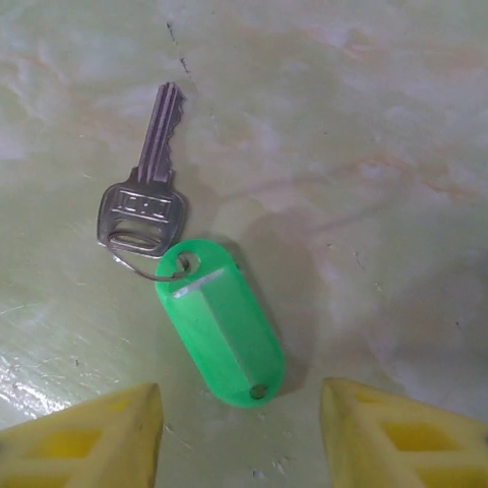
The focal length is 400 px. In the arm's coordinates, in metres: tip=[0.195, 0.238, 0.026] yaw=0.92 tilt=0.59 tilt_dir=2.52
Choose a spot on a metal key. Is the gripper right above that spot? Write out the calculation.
Metal key: at (141, 218)
Where the gripper would land: (241, 388)
Gap right in the picture ≈ -0.027 m
Gap up in the picture ≈ 0.047 m
Picture right, in the arm's axes = (cos(yaw), sin(yaw)) = (cos(0.92), sin(0.92)) = (0.606, 0.796)
Picture up, in the arm's axes = (-sin(yaw), cos(yaw)) = (-0.796, 0.606)
Move = gap right × picture right + gap up × picture up = -0.027 × (0.606, 0.796) + 0.047 × (-0.796, 0.606) = (-0.054, 0.007) m
New position = tip + move = (0.195, 0.238) + (-0.054, 0.007) = (0.141, 0.245) m
Length of the move = √((-0.054)² + 0.007²) = 0.054 m
Lined up (within 0.02 m)? 0.054 ≥ 0.02, so no
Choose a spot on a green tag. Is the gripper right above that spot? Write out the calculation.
Green tag: at (214, 310)
Where the gripper would land: (241, 388)
Gap right in the picture ≈ -0.007 m
Gap up in the picture ≈ 0.020 m
Picture right, in the arm's axes = (cos(yaw), sin(yaw)) = (cos(0.92), sin(0.92)) = (0.606, 0.796)
Picture up, in the arm's axes = (-sin(yaw), cos(yaw)) = (-0.796, 0.606)
Move = gap right × picture right + gap up × picture up = -0.007 × (0.606, 0.796) + 0.020 × (-0.796, 0.606) = (-0.020, 0.007) m
New position = tip + move = (0.195, 0.238) + (-0.020, 0.007) = (0.175, 0.245) m
Length of the move = √((-0.020)² + 0.007²) = 0.021 m
Lined up (within 0.02 m)? 0.021 ≥ 0.02, so no
